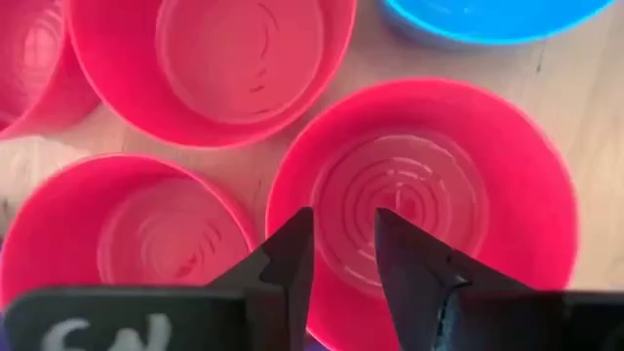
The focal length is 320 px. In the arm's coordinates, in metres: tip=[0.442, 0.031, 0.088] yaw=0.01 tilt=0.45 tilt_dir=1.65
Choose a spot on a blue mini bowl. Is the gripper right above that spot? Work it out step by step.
Blue mini bowl: at (478, 22)
Going straight down, the gripper lands at: (333, 217)
Offset right in the picture ~ 0.077 m
Offset up in the picture ~ 0.104 m
Picture right, in the arm's axes = (cos(yaw), sin(yaw)) = (cos(0.01), sin(0.01)) = (1.000, 0.010)
Picture up, in the arm's axes = (-sin(yaw), cos(yaw)) = (-0.010, 1.000)
Move = offset right * picture right + offset up * picture up = 0.077 * (1.000, 0.010) + 0.104 * (-0.010, 1.000) = (0.076, 0.105) m
Goal = tip + move = (0.442, 0.031) + (0.076, 0.105) = (0.518, 0.136) m
Distance to move = sqrt(0.076**2 + 0.105**2) = 0.130 m
Lined up (within 0.02 m)? 0.130 >= 0.02, so no
